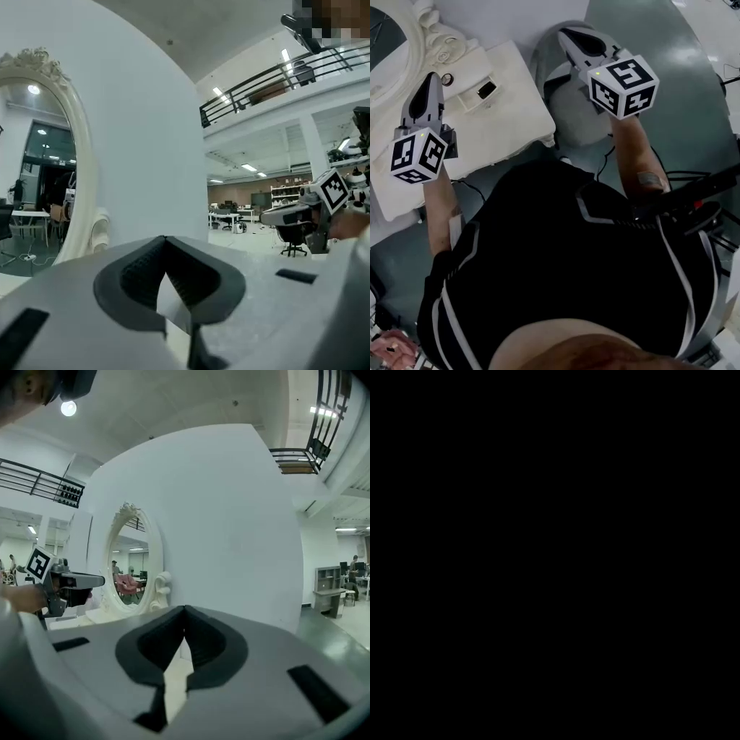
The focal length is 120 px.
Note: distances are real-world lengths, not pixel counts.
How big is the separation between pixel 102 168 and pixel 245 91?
357.9 cm

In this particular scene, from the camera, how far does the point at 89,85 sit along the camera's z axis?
0.264 metres

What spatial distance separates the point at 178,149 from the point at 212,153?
11.614ft

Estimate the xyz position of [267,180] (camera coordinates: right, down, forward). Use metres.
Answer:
(3.708, -0.159, 5.280)

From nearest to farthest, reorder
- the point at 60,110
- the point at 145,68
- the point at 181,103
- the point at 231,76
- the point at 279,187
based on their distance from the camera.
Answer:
the point at 60,110
the point at 145,68
the point at 181,103
the point at 231,76
the point at 279,187

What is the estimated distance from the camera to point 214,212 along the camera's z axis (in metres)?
5.715

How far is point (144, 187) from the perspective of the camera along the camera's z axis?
0.410m

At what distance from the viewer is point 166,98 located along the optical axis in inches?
20.88

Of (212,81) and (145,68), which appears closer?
(145,68)

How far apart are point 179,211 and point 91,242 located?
0.351 metres

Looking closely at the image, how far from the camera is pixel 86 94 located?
0.260 m

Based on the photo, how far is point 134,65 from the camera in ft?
1.319

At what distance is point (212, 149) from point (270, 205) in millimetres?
3995

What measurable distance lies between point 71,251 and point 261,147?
4.149m

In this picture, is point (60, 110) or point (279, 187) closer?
point (60, 110)

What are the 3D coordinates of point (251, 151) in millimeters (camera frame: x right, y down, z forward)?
(2080, -998, 3659)

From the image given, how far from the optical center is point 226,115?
2854mm

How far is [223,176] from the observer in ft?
18.345

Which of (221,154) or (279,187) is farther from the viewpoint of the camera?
(279,187)

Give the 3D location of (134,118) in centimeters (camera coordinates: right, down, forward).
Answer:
(-17.7, -24.2, 39.5)

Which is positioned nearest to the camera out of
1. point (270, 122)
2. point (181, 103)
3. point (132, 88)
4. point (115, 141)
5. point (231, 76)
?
point (115, 141)

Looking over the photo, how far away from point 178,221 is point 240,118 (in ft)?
8.493

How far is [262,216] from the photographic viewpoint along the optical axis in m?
0.266
